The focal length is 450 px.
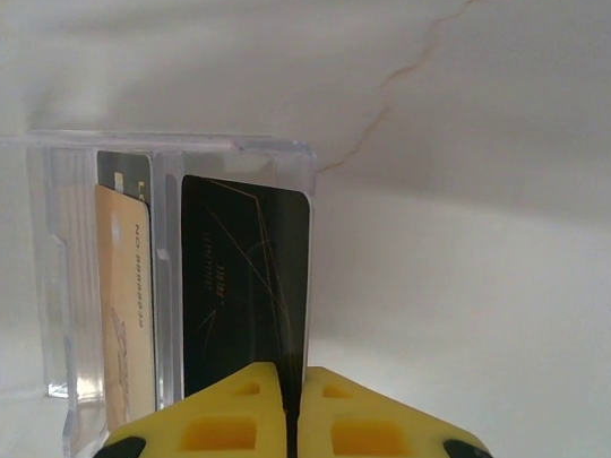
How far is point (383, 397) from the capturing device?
3.05 inches

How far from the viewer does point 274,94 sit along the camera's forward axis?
141 millimetres

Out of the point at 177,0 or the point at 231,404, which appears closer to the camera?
the point at 231,404

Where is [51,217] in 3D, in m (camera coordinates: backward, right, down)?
(-0.160, -0.094, -0.004)

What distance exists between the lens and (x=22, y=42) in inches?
6.01

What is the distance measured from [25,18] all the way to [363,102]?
0.122m

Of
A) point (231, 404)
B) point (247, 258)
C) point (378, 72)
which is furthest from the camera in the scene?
point (378, 72)

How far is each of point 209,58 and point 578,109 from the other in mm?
111

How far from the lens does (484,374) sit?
0.145 m

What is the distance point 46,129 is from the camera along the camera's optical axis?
0.157 m

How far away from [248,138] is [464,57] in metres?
0.069

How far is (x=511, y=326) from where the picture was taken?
141 millimetres

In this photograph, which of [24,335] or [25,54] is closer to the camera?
[25,54]

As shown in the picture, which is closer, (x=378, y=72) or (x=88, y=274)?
(x=378, y=72)

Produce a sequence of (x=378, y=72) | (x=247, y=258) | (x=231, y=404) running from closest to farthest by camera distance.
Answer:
(x=231, y=404)
(x=247, y=258)
(x=378, y=72)

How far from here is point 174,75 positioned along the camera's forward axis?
0.145 m

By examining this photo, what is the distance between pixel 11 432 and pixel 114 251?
12.2cm

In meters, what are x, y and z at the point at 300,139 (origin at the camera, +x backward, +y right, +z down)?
(-0.142, -0.002, -0.029)

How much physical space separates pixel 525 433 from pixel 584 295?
4.9cm

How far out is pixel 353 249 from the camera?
0.145 metres

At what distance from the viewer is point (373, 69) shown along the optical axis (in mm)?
135

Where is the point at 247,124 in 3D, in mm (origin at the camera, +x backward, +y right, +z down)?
(-144, -19, -34)

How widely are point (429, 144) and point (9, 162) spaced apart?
0.151 meters
